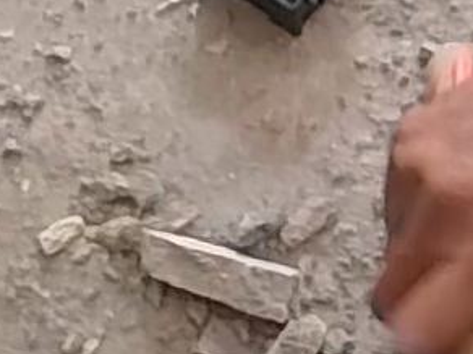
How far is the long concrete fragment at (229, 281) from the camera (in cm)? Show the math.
Edges: (139, 251), (296, 298)
True size ≈ 8.9 cm
Size in pixels = √((296 − 139)² + (298 − 251)²) = 164 px
Focal length ≈ 1050 px
Depth = focal length × true size ÷ size in pixels = 1050 × 8.9 ÷ 164 = 57.0 cm
